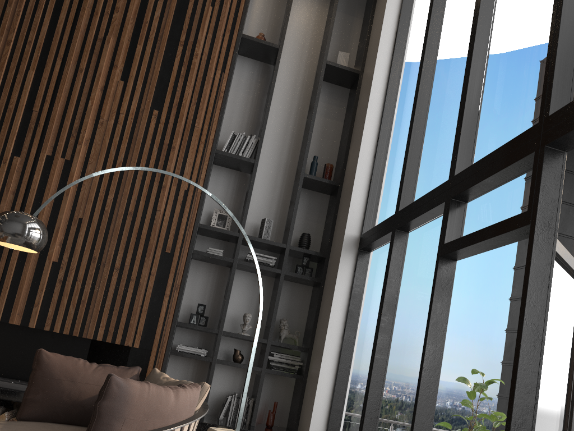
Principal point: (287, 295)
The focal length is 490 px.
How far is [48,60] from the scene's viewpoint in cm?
471

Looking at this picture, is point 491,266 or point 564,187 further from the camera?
point 491,266

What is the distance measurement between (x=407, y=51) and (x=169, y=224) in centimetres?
302

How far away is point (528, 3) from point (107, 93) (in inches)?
146

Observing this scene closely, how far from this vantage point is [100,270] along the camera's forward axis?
4.62 meters

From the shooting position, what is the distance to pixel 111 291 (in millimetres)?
4620

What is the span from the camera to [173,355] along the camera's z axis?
516 centimetres

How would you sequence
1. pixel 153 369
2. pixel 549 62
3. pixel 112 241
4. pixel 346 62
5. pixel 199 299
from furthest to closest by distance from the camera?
1. pixel 346 62
2. pixel 199 299
3. pixel 112 241
4. pixel 153 369
5. pixel 549 62

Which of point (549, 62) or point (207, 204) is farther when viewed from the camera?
point (207, 204)

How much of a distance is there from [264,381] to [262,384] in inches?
13.6

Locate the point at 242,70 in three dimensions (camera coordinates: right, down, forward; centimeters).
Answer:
(-51, -258, 564)

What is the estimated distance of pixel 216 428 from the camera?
3.90m

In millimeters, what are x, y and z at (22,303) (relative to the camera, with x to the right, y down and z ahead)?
(-2399, 71, 4453)

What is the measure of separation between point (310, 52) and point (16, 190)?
11.9 ft

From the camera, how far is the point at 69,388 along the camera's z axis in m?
3.44

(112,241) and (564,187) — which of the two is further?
(112,241)

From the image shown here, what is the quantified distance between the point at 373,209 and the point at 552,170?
2.62m

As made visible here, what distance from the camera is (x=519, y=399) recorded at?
2.19m

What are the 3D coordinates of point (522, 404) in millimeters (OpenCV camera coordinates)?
(1049, 485, 2189)

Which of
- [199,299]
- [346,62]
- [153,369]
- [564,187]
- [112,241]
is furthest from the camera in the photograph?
[346,62]

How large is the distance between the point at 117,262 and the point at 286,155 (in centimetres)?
229

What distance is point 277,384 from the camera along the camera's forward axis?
17.6 ft

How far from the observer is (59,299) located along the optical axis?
4.53 m
